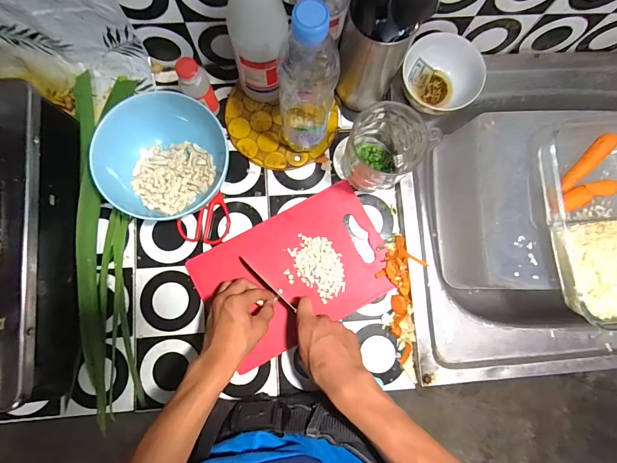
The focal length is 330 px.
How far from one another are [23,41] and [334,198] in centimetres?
47.2

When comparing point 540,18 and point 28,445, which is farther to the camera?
point 28,445

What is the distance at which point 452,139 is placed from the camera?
0.54 m

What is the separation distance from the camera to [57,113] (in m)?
0.41

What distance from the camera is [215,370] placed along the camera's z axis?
369mm

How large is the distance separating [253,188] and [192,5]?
0.24 m

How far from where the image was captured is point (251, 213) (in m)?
0.49

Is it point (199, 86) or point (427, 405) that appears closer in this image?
point (199, 86)

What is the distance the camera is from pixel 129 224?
480 mm

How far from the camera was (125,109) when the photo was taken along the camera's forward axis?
431 millimetres

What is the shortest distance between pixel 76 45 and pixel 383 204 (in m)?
0.49

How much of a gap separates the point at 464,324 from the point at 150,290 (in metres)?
0.46

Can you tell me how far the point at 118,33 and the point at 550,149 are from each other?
596 mm

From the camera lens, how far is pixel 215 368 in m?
0.37

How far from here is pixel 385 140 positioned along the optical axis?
0.50m

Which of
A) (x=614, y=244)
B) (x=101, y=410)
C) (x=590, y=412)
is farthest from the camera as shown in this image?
(x=590, y=412)

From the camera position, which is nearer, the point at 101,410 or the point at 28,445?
the point at 101,410

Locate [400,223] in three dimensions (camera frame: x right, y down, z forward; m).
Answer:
(0.139, -0.012, 0.495)

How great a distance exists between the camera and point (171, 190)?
0.46m

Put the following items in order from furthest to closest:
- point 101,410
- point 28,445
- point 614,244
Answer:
point 28,445 → point 101,410 → point 614,244

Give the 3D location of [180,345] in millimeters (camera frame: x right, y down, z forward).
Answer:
(-184, 164, 466)

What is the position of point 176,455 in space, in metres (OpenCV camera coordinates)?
(-0.128, 0.218, 0.316)

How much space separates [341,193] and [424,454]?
1.102 ft
